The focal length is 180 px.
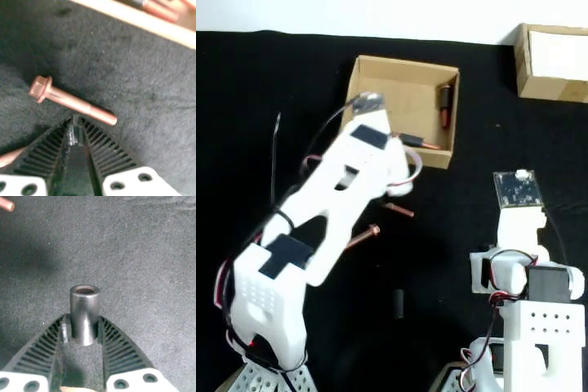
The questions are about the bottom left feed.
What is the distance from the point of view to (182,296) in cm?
19.6

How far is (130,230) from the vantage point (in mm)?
186

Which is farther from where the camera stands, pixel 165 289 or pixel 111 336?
pixel 165 289

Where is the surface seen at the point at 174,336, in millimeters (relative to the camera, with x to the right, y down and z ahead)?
(83, 47, 202)

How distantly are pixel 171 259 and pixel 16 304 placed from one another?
0.546 ft

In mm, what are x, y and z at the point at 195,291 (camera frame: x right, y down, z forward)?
(103, -3, 196)

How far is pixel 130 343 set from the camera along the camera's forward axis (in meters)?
0.100

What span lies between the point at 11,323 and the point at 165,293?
16.5 centimetres

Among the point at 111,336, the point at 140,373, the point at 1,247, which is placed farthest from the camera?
the point at 1,247

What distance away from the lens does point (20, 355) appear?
88 mm

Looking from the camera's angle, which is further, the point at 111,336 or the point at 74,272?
the point at 74,272

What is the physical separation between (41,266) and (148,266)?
110mm

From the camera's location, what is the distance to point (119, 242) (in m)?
0.187

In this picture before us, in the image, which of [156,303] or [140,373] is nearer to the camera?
[140,373]

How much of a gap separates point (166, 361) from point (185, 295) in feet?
0.247

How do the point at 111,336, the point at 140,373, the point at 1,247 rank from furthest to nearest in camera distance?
the point at 1,247 → the point at 111,336 → the point at 140,373

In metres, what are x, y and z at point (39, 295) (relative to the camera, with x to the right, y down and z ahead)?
(-0.061, 0.002, 0.191)

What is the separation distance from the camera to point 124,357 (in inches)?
3.57

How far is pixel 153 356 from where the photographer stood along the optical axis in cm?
20.4

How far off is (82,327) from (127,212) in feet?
0.416

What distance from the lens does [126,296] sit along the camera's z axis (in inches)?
7.63

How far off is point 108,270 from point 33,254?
77 mm

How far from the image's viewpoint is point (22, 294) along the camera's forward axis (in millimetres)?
190
